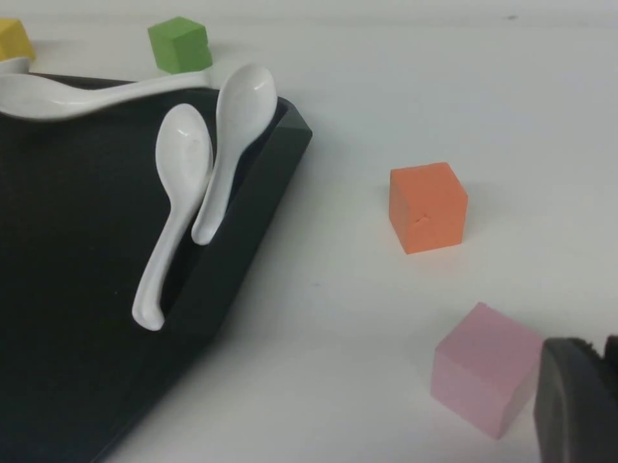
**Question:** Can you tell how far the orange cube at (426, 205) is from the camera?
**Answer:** 29.7 cm

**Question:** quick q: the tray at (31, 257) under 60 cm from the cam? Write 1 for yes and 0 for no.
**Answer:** 1

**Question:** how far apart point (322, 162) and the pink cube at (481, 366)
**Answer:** 20.8 cm

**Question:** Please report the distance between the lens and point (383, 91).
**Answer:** 45.7 cm

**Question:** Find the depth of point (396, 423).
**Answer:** 24.3 cm

